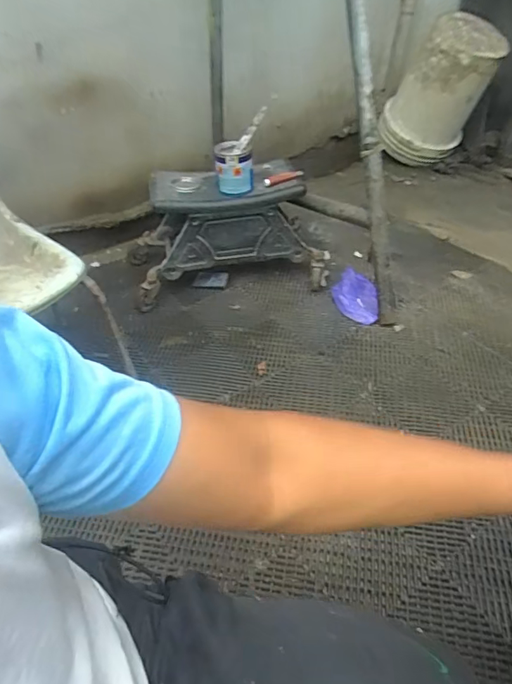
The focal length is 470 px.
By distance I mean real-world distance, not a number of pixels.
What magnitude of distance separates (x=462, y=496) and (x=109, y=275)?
4.802ft

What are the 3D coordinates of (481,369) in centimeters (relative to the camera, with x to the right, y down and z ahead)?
(61.0, 7.5, 127.1)

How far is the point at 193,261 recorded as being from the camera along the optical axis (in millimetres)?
1457

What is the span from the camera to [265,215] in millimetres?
1411

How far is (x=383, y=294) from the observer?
1.390 meters

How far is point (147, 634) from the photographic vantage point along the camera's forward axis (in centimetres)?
46.7

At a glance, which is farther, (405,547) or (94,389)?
(405,547)

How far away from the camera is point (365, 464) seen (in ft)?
1.160

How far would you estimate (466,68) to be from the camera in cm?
190.8

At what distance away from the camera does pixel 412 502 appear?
14.16 inches

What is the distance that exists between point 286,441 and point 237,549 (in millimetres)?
667

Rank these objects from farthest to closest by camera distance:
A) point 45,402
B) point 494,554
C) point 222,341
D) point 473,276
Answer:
point 473,276 → point 222,341 → point 494,554 → point 45,402

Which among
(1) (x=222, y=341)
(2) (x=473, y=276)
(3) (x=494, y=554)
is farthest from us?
(2) (x=473, y=276)

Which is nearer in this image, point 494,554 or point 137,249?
point 494,554

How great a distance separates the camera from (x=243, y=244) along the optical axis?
1475 millimetres

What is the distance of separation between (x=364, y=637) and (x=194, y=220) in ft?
3.768

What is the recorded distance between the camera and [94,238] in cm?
201.2

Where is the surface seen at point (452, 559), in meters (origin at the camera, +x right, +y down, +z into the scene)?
(0.376, 0.416, 0.889)

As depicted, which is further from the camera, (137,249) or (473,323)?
(137,249)

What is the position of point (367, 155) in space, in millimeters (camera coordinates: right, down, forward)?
(282, -473, 1210)

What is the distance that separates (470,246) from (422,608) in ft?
4.497

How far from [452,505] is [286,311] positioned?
1133mm

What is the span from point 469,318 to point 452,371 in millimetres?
240
